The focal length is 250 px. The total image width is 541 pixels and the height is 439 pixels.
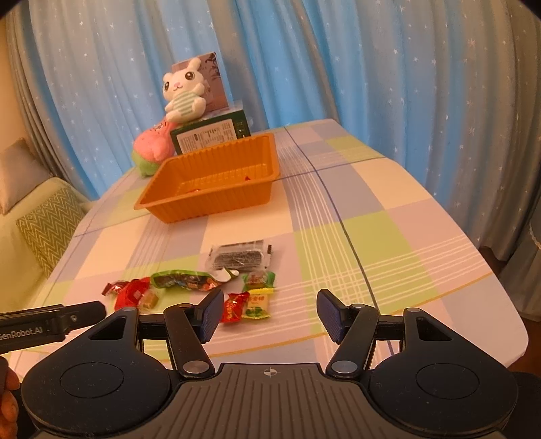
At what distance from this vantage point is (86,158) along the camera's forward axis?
1.16 m

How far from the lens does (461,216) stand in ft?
3.15

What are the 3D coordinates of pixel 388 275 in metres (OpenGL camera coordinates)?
(0.139, -0.048, -0.272)

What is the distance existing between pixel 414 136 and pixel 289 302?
34.66 inches

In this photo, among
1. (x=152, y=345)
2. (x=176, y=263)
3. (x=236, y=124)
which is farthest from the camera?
(x=236, y=124)

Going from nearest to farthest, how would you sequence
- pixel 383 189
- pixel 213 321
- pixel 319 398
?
1. pixel 319 398
2. pixel 213 321
3. pixel 383 189

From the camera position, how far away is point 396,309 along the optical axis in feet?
0.77

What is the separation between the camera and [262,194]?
423 mm

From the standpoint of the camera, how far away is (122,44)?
691 millimetres

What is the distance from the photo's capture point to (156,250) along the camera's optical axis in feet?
1.35

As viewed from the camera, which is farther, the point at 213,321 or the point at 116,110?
the point at 116,110

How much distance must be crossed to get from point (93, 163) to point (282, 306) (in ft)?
4.83

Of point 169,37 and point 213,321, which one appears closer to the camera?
point 213,321

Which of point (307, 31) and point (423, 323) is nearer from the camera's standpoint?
point (423, 323)

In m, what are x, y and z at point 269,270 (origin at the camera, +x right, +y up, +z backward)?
(0.000, -0.047, -0.322)

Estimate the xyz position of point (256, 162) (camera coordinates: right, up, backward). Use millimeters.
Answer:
(-31, 163, -563)

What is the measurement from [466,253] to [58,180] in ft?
6.00

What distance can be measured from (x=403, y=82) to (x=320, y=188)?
2.009 feet

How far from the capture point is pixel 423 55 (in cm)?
59.9

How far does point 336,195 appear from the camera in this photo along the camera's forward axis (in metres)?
0.42

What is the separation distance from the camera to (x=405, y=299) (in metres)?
0.24

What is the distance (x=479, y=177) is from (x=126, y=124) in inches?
63.82

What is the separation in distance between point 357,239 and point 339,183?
0.515ft
